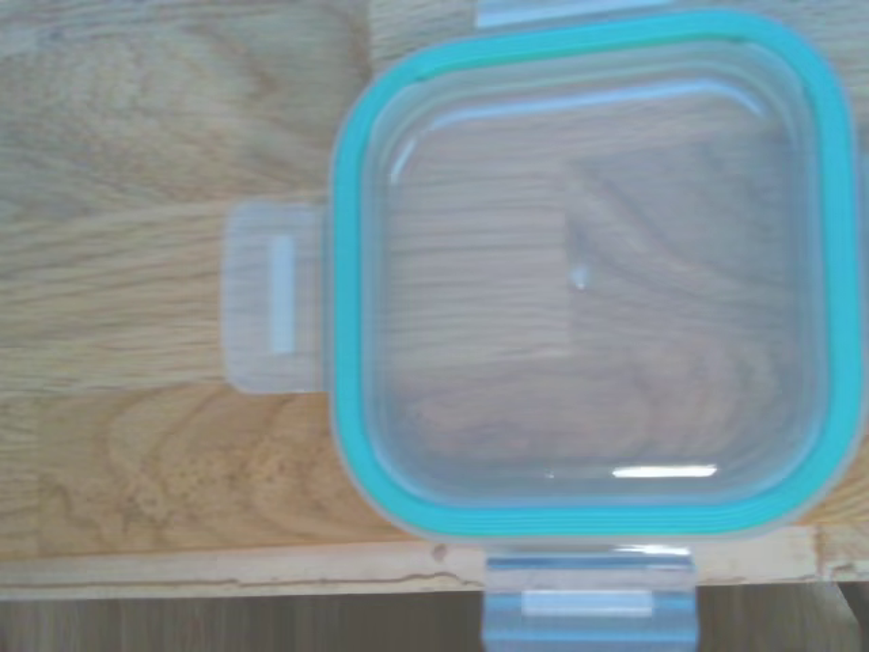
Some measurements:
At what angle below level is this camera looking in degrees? 77°
